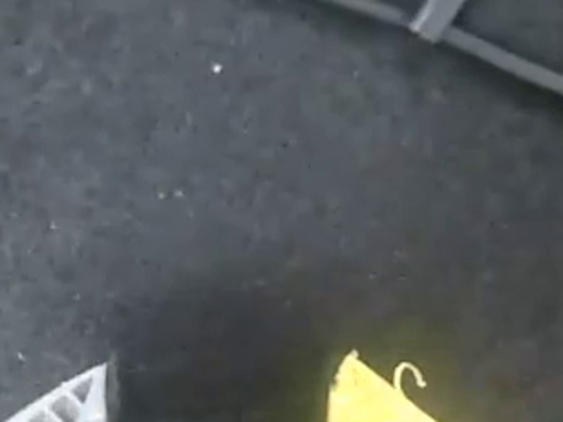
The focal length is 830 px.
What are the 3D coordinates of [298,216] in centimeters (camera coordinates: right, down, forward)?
(0.2, 0.1, 12.1)

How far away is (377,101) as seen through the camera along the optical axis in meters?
0.118

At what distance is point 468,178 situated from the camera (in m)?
0.124

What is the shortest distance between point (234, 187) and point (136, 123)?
16 millimetres

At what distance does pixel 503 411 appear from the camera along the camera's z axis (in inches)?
5.34

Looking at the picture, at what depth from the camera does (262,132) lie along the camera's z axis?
0.117 m

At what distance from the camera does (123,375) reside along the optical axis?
0.403ft

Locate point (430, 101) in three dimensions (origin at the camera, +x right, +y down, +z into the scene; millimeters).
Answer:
(20, -15, 120)

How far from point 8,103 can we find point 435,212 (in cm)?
6.2

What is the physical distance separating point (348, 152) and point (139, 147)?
2.9 cm

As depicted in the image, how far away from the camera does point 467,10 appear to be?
11.8cm

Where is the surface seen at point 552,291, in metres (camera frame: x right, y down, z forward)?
(0.041, 0.012, 0.131)

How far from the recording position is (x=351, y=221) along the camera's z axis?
122 mm

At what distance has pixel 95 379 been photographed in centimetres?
11.4

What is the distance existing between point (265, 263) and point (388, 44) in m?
0.035

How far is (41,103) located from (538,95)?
0.069 metres

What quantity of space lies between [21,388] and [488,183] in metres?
0.075

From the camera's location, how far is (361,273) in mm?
125
